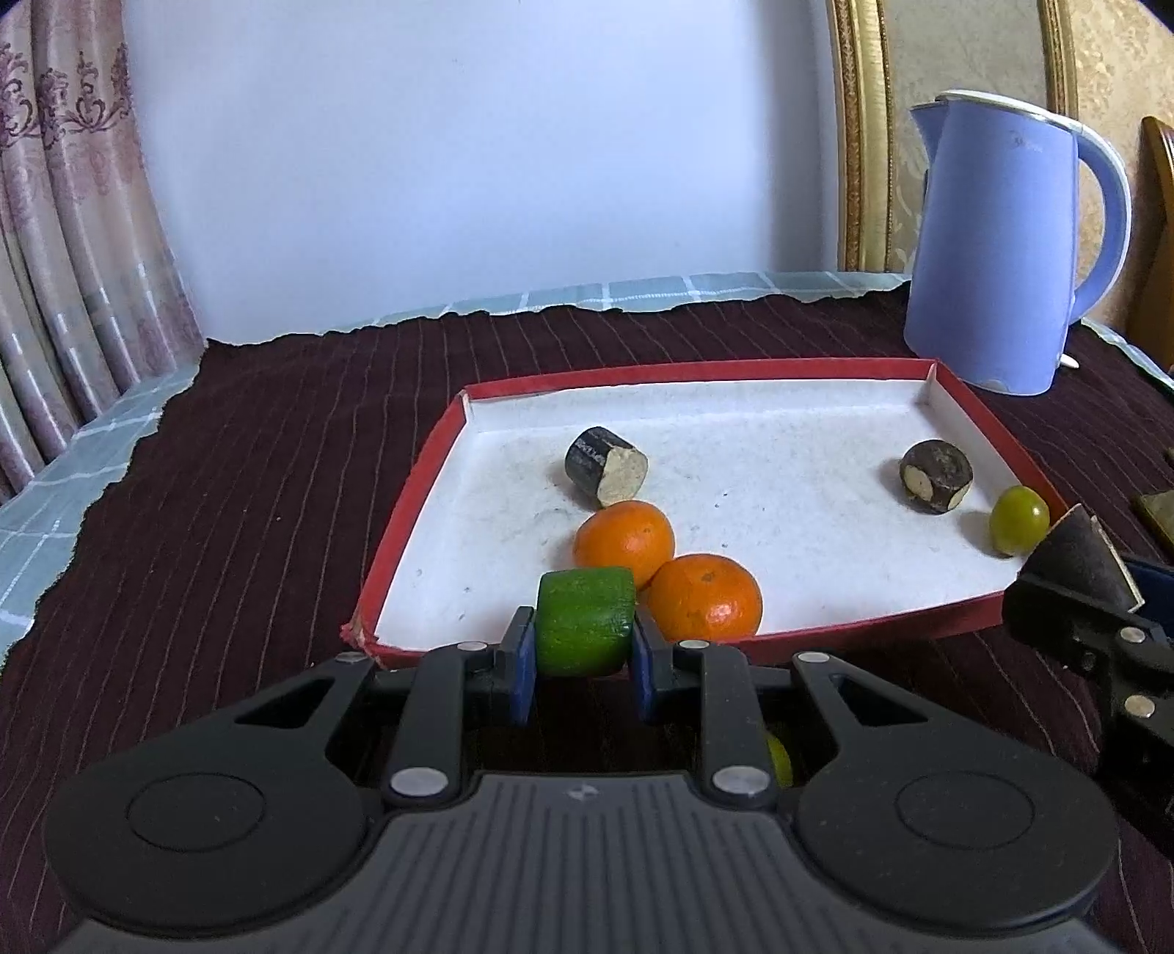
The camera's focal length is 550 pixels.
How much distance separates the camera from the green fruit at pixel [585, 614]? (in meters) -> 0.136 meters.
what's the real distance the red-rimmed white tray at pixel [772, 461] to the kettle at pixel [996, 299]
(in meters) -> 0.239 meters.
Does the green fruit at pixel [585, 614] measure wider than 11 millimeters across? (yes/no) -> Yes.
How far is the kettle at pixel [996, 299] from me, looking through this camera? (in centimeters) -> 30.5 centimeters.
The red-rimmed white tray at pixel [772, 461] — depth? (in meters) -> 0.292 meters.
